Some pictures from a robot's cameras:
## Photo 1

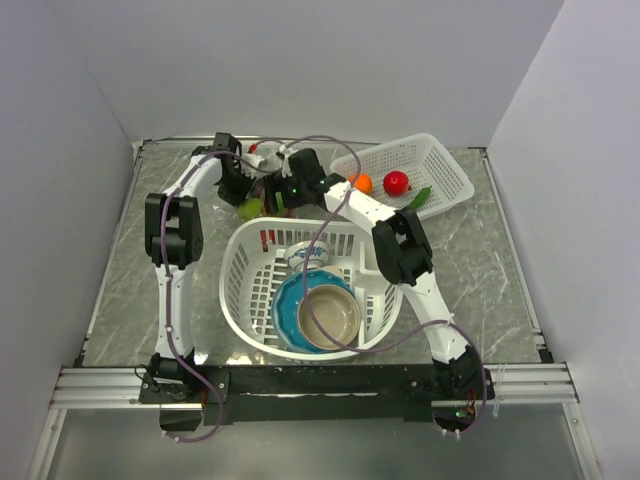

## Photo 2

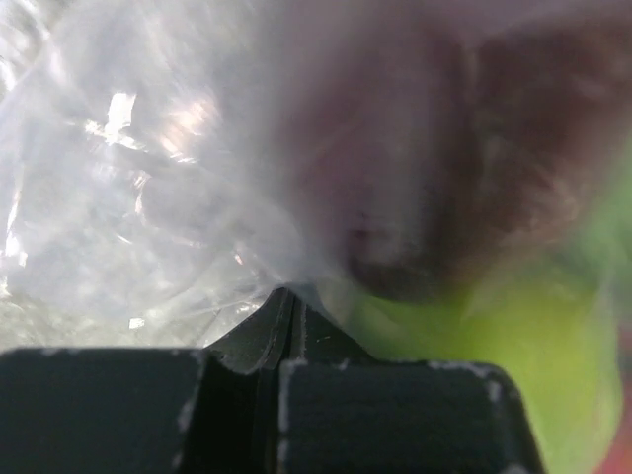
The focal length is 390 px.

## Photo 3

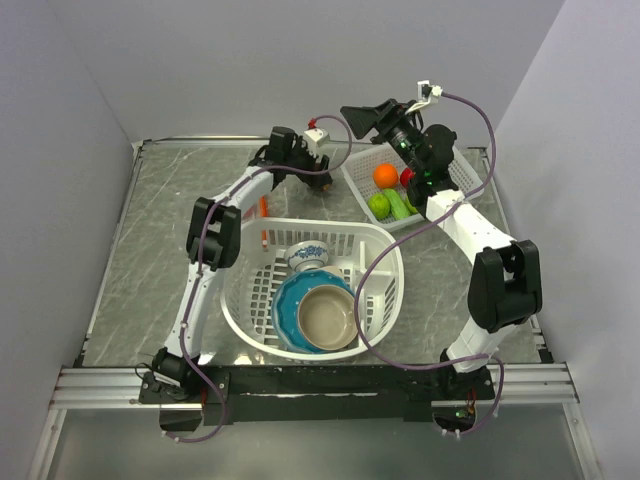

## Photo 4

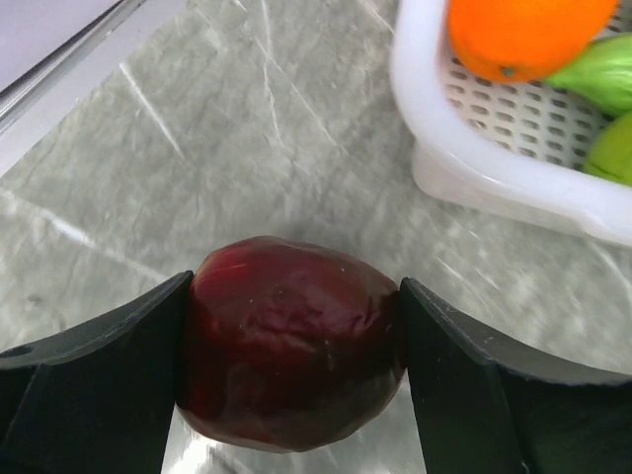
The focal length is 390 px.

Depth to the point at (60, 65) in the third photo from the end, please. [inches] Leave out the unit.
4.4
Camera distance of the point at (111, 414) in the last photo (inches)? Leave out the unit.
3.4
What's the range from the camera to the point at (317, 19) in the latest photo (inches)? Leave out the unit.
9.2
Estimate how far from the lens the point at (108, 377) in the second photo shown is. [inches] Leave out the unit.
1.3
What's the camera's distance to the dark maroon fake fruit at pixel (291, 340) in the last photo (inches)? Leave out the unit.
4.3
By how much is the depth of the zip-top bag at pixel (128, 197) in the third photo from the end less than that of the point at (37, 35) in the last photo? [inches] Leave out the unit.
3.1
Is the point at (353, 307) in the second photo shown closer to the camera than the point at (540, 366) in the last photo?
no
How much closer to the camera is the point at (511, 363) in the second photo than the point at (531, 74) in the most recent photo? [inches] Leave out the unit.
1.5
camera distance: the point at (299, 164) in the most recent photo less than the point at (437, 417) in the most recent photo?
no
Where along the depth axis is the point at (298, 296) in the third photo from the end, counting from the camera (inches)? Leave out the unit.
4.8
